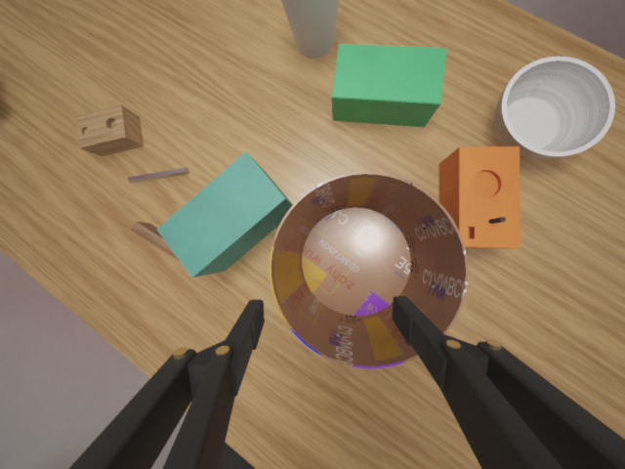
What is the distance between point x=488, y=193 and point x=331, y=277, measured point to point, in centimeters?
Roughly 17.8 cm.
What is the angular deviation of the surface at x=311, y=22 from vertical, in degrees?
Roughly 7°.
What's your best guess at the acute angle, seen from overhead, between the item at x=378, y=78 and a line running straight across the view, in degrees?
Roughly 7°.
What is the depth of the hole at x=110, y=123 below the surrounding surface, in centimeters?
Roughly 0.7 cm.
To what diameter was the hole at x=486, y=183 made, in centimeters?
Roughly 2.7 cm.
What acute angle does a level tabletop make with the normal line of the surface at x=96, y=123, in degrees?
Roughly 90°.
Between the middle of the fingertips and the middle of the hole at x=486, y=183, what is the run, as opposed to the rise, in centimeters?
Roughly 17.3 cm.
